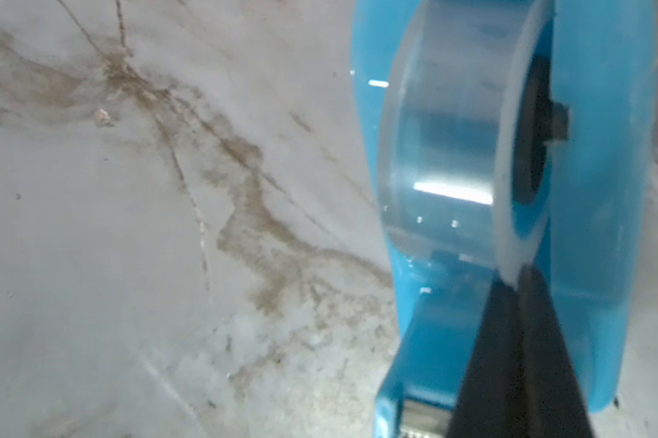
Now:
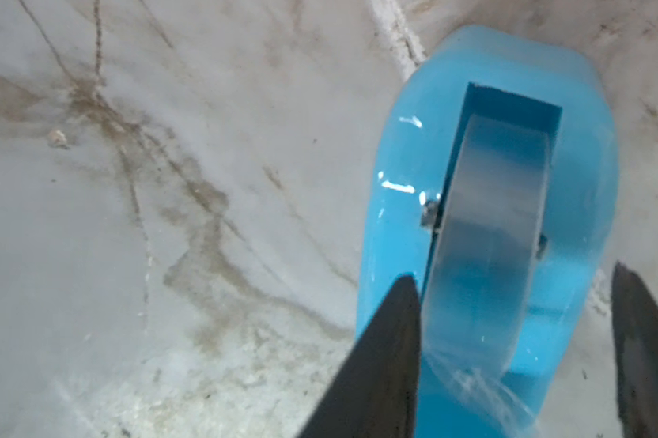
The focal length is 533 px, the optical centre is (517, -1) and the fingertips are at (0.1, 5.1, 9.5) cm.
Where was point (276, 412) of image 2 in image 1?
[347, 372]
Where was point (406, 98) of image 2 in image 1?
out of view
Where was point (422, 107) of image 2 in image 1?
out of view
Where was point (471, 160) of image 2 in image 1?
[434, 13]
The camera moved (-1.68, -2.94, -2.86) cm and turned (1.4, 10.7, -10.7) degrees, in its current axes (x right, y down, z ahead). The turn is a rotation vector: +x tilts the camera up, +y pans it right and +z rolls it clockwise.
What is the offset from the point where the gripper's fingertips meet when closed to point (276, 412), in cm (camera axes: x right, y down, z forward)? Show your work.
In image 1: (347, 372)
Lens distortion: small
Without the rotation = (347, 372) rotated by (-1.4, -10.7, 10.7) degrees = (146, 377)
Parallax in x = 146 − 276 = -130 px
Pixels from centre = 146 − 517 = -371 px
Depth = (focal length × move right − pixels from centre × move ahead) ÷ parallax = (533 × (-1.68) − (-371) × (-2.86)) ÷ (-130) = (-895.44 − 1061.06) ÷ (-130) = -1956.5 ÷ (-130) = 15.1 cm
Right of the camera ≈ -6.9 cm
Down from the camera ≈ 10.9 cm
Offset = (right, down, depth) − fingertips = (-6.9, 10.9, 15.1) − (0.1, 5.1, 9.5) = (-7.0, 5.8, 5.6) cm
Between the fingers? no
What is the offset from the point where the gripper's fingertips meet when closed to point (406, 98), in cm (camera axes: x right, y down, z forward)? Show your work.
In image 1: out of view, so can't triangulate
Depth by eye ≈ 11.6 cm
Right of the camera ≈ -2.4 cm
Down from the camera ≈ 2.0 cm
Offset = (right, down, depth) − fingertips = (-2.4, 2.0, 11.6) − (0.1, 5.1, 9.5) = (-2.5, -3.1, 2.1) cm
Between the fingers? no
